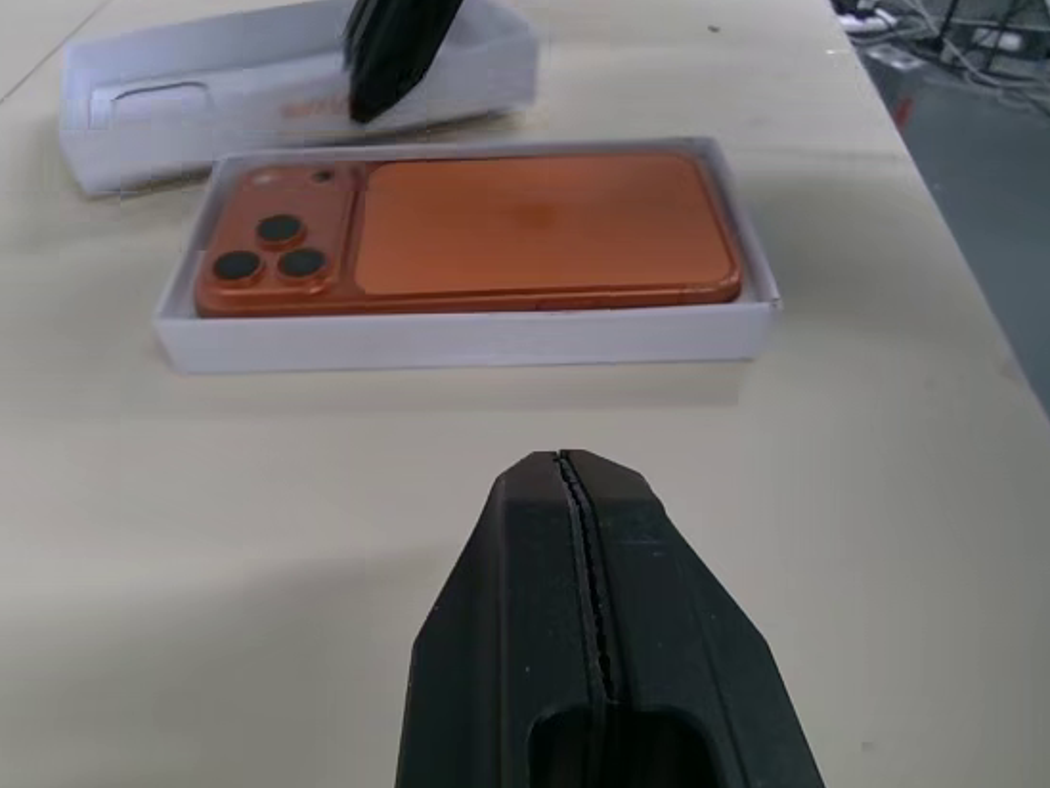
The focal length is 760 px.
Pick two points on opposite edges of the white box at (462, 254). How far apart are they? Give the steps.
Actual size: about 18.8 cm
Edge pixels: (181, 262), (760, 247)
Size in the image = sqrt((760 - 181)^2 + (262 - 247)^2) = 579 px
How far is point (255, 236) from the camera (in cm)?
24.1
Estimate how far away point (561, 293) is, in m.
0.219
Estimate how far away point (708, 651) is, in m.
0.063
